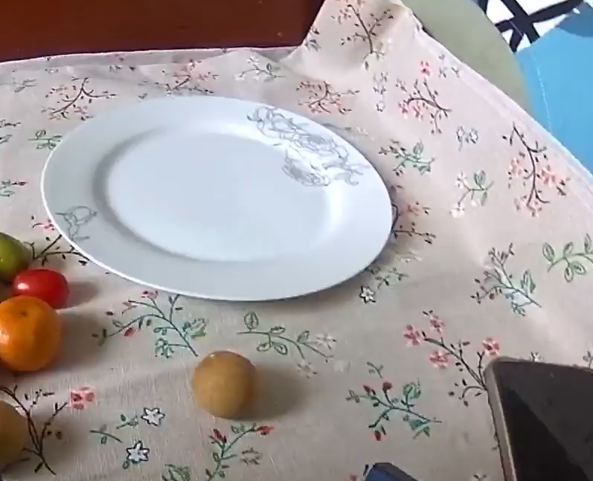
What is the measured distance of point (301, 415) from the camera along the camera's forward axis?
22.3cm

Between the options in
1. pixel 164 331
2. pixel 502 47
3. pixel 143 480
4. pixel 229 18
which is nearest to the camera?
pixel 143 480

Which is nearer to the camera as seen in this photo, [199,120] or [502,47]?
[502,47]

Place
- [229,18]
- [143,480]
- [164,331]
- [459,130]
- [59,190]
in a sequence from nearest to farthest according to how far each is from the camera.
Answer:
[143,480] → [164,331] → [59,190] → [459,130] → [229,18]

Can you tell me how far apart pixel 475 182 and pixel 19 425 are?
0.985ft

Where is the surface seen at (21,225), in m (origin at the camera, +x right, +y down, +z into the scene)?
(-0.152, -0.012, 0.283)

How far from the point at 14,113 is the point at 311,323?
279 mm

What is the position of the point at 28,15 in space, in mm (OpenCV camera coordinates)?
(-211, -199, 401)

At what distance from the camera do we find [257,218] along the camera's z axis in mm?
317

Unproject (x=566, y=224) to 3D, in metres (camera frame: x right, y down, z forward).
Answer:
(0.149, -0.014, 0.280)

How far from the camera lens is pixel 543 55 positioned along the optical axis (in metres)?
0.28

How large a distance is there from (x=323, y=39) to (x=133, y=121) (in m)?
0.20

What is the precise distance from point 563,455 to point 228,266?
0.19m

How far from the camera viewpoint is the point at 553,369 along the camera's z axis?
0.26m

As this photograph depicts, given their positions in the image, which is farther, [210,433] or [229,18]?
[229,18]

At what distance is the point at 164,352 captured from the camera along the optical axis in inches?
9.26

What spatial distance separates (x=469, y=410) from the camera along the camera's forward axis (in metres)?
0.24

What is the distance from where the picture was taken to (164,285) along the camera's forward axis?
0.25m

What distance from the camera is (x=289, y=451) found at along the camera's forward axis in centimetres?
20.8

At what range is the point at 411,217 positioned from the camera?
358 millimetres

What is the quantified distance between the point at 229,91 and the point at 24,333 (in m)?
0.29

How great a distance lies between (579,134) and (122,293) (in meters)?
0.25

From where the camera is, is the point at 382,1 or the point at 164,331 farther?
the point at 382,1
